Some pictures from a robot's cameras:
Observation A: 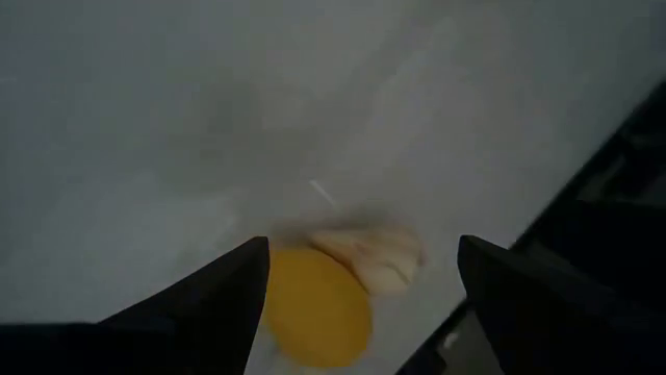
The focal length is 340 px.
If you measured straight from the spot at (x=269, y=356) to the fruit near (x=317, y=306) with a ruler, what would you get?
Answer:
~0.092 m
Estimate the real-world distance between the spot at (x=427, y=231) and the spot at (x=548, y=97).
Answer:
~0.145 m
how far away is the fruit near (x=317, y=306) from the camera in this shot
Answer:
~0.182 m
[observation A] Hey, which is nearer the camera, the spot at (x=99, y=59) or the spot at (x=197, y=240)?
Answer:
the spot at (x=99, y=59)
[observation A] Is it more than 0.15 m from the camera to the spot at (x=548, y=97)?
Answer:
yes
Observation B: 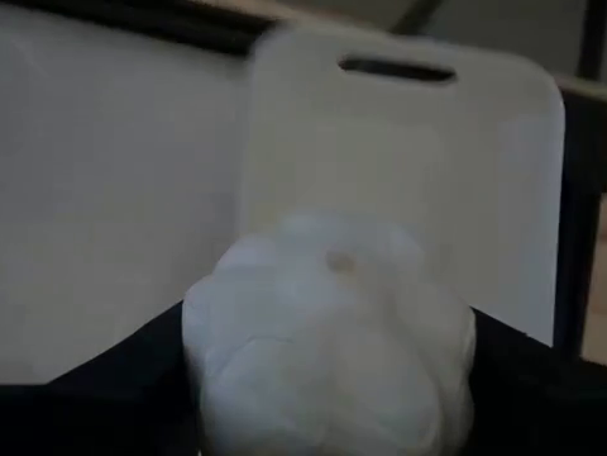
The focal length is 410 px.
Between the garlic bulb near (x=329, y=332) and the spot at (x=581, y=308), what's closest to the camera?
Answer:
the garlic bulb near (x=329, y=332)
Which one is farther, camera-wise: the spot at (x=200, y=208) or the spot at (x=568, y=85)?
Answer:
the spot at (x=568, y=85)
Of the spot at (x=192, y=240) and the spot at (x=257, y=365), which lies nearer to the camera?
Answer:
the spot at (x=257, y=365)
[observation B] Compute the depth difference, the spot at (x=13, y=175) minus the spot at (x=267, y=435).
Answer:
~0.163 m
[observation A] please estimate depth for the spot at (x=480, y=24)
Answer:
~0.230 m
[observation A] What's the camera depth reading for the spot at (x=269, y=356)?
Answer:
~0.243 m
